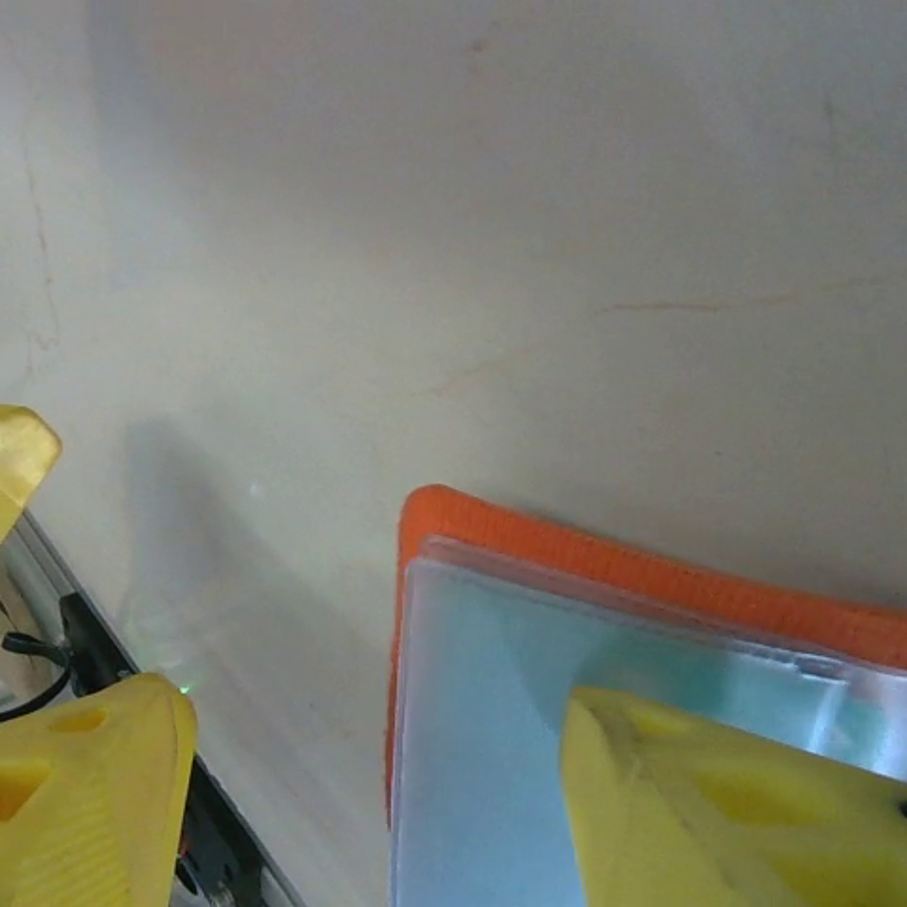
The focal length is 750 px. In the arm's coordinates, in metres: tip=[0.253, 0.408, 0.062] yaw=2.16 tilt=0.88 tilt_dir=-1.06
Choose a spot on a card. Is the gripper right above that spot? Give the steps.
Card: at (514, 756)
Spot straight below the gripper: (567, 602)
Offset right in the picture ~ -0.005 m
Offset up in the picture ~ -0.034 m
Picture right, in the arm's axes = (cos(yaw), sin(yaw)) = (cos(2.16), sin(2.16)) = (-0.556, 0.831)
Picture up, in the arm's axes = (-sin(yaw), cos(yaw)) = (-0.831, -0.556)
Move = offset right * picture right + offset up * picture up = -0.005 * (-0.556, 0.831) + (-0.034) * (-0.831, -0.556) = (0.031, 0.015) m
New position = tip + move = (0.253, 0.408) + (0.031, 0.015) = (0.284, 0.423) m
Distance to move = sqrt(0.031**2 + 0.015**2) = 0.034 m
Lined up (within 0.02 m)? 0.034 >= 0.02, so no
